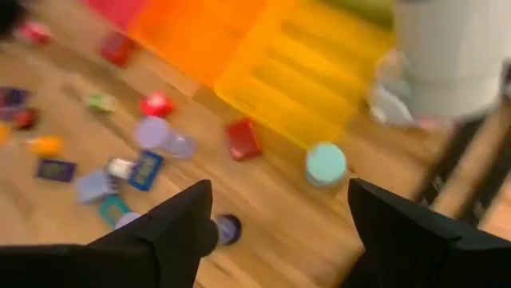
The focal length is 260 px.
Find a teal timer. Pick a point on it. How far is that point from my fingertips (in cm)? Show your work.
Where the fingertips would meet: pixel (285, 188), depth ≈ 10.9 cm
Teal timer: pixel (326, 163), depth ≈ 29.8 cm
Ahead = object depth - fingertip depth = 29.8 - 10.9 = 18.9 cm
Right of the fingertips ≈ 6.6 cm
Down from the fingertips ≈ 0.4 cm
Straight-line distance = sqrt(ahead^2 + right^2 + down^2) = sqrt(18.9^2 + 6.6^2 + 0.4^2) = 20.0 cm
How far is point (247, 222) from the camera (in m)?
0.39
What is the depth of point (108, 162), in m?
0.45
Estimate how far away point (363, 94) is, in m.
0.41
